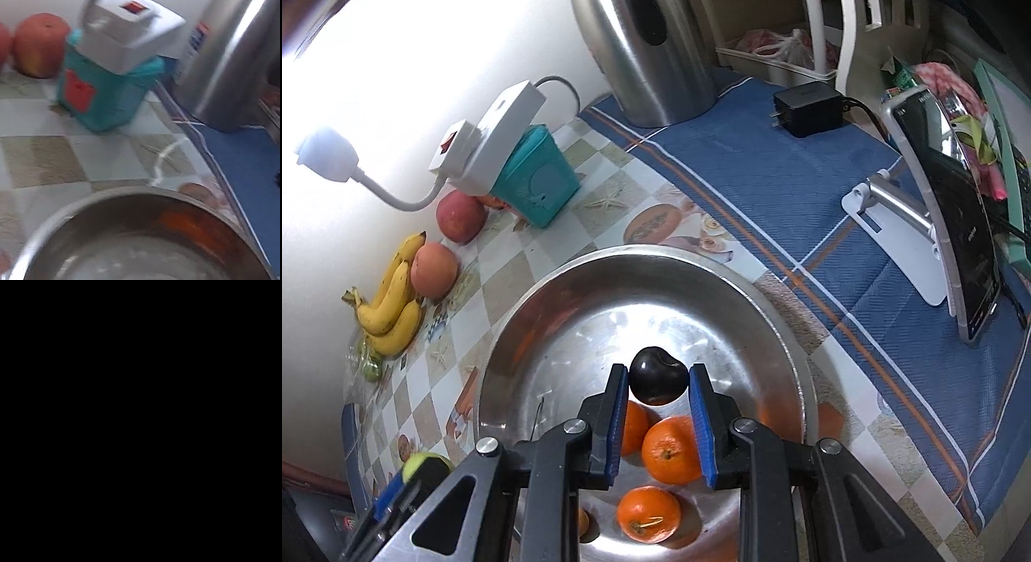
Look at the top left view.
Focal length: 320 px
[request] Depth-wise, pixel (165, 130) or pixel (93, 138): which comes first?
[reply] pixel (93, 138)
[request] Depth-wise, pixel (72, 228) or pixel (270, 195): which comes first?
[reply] pixel (72, 228)
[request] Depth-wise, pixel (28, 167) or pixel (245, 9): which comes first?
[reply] pixel (28, 167)
